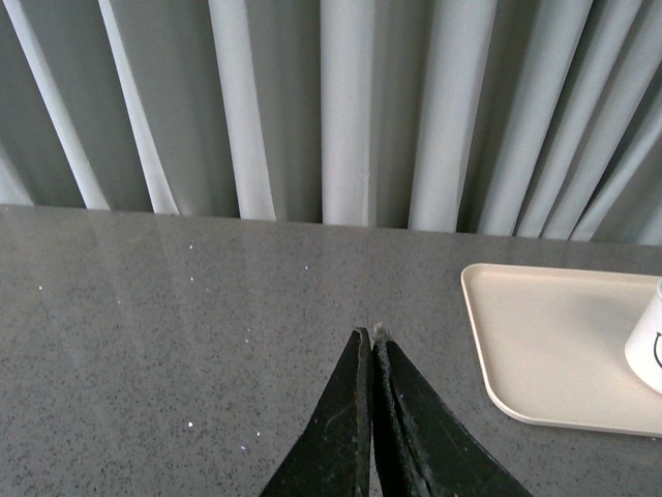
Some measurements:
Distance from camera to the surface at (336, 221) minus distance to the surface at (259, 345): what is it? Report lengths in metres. 0.206 m.
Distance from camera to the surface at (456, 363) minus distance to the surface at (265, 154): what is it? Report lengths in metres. -0.154 m.
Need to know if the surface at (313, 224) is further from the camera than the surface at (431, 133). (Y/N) Y.
